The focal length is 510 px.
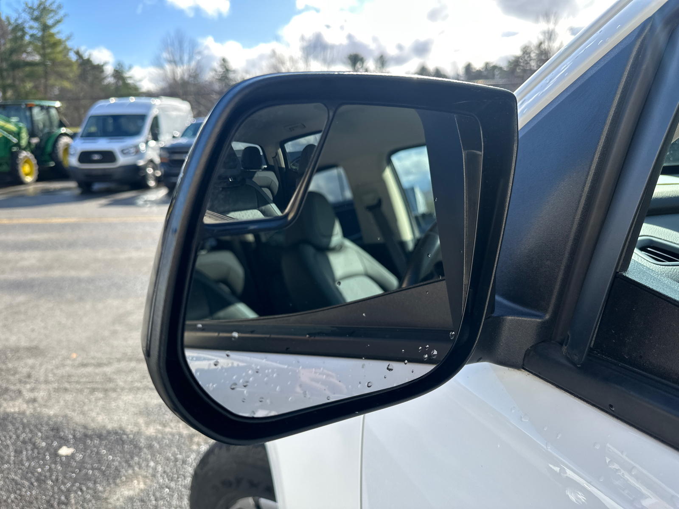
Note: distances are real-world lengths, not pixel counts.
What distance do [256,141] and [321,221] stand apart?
152cm

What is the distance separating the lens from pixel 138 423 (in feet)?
10.4

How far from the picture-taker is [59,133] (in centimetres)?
1798

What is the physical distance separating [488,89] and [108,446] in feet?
9.53

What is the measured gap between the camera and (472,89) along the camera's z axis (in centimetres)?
98

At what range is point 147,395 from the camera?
3545 millimetres

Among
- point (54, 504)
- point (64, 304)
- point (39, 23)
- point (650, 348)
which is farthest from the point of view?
point (39, 23)

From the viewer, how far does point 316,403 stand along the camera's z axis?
1.07 meters

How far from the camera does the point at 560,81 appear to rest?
110 cm

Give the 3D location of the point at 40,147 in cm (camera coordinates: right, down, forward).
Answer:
(-1000, -359, 1723)

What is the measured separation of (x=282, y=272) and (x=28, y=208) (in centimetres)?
1142

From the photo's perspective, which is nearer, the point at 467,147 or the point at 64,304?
the point at 467,147

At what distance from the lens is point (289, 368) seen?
1.26m

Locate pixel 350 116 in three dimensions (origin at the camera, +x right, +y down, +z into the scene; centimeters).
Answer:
(5, -60, 225)

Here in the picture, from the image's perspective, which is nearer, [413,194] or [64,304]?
[413,194]

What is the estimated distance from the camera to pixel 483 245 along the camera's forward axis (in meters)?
1.04

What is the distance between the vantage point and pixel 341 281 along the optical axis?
258 cm

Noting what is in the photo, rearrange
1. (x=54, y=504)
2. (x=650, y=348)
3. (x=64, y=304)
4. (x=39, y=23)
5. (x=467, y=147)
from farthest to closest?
(x=39, y=23) → (x=64, y=304) → (x=54, y=504) → (x=467, y=147) → (x=650, y=348)

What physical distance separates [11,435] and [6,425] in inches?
5.8

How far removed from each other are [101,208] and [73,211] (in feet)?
2.03

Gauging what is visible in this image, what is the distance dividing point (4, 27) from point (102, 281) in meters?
43.6

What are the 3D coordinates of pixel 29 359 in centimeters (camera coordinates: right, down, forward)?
(-245, 83, 407)
